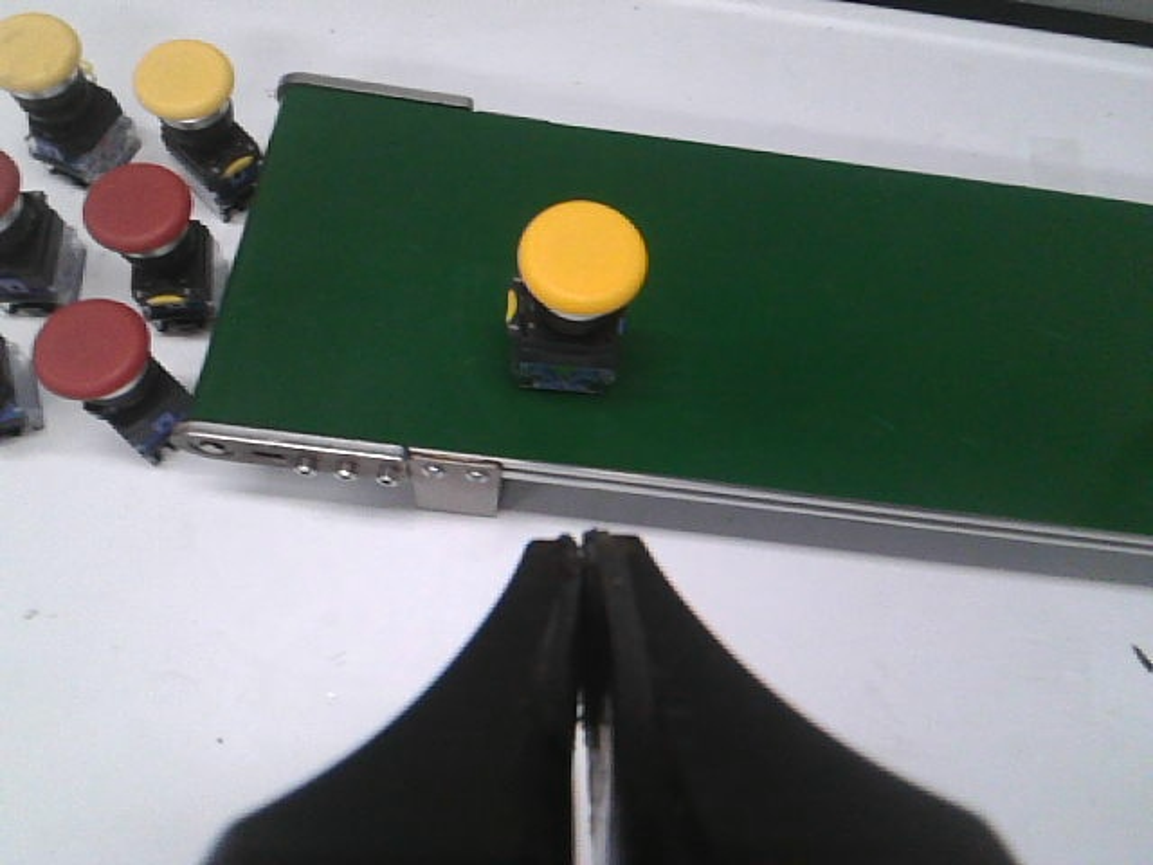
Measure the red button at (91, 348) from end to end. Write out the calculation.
Real span ≈ 3.6 cm
Edges: (91, 300), (91, 399)
Span in the image = 399 - 300 = 99 px
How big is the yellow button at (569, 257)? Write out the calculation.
Real span ≈ 4.0 cm
Edges: (517, 257), (647, 257)
Span in the image = 647 - 517 = 130 px
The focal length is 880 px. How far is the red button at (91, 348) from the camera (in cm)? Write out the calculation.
Depth = focal length × real span / span in the image = 880 × 3.6 / 99 = 32.0 cm
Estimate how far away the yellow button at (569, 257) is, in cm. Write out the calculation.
Depth = focal length × real span / span in the image = 880 × 4.0 / 130 = 27.1 cm
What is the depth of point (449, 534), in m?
0.369
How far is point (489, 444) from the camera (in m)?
0.312
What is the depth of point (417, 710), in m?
0.075
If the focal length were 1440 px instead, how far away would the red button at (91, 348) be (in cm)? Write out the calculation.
Depth = focal length × real span / span in the image = 1440 × 3.6 / 99 = 52.4 cm
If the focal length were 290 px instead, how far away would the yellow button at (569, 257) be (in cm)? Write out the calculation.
Depth = focal length × real span / span in the image = 290 × 4.0 / 130 = 8.9 cm
